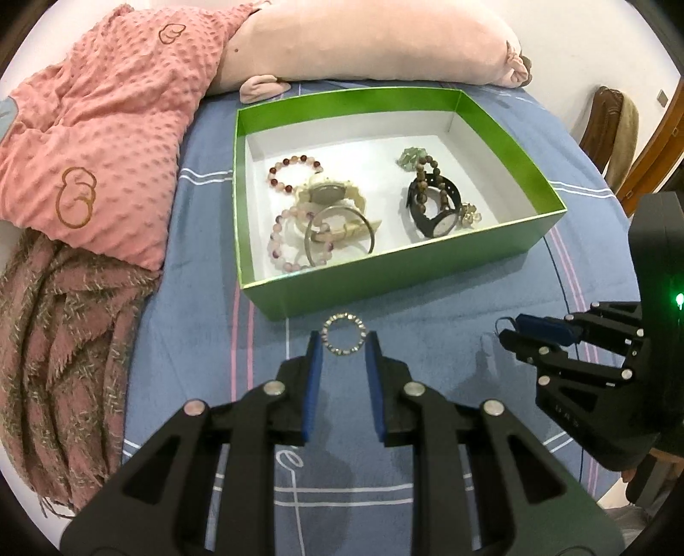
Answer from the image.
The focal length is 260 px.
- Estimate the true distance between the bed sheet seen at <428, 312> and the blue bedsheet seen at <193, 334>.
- about 7.9 inches
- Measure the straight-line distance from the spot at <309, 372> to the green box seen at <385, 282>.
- about 4.5 inches
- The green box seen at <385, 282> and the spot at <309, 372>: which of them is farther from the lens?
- the green box seen at <385, 282>
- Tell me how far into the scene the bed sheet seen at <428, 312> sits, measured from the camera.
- about 8.2 inches
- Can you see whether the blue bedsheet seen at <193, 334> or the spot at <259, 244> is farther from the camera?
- the spot at <259, 244>
